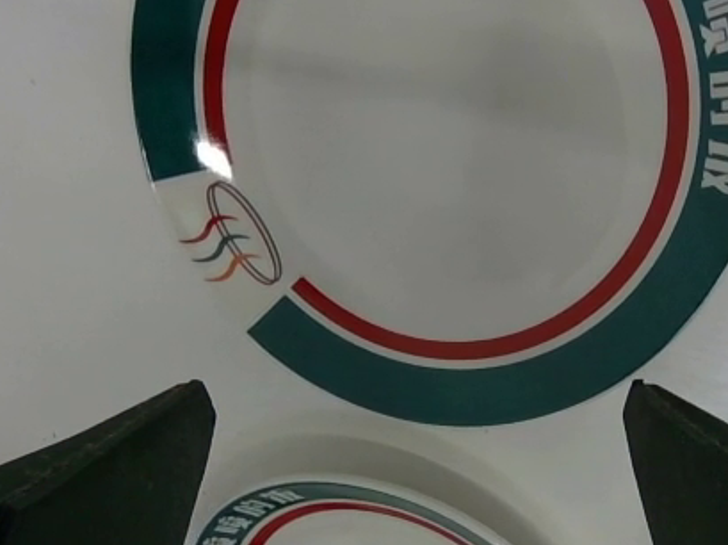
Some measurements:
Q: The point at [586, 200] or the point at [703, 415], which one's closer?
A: The point at [703, 415]
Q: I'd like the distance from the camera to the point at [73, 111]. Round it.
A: 0.29 meters
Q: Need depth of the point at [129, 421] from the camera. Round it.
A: 0.12 meters
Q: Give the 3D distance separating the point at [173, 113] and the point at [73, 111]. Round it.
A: 0.06 meters
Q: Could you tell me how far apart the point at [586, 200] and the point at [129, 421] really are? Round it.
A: 0.15 meters
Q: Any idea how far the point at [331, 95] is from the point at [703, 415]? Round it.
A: 0.16 meters
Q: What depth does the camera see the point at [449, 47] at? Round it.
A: 0.21 meters
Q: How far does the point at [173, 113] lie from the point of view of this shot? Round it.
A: 0.25 meters
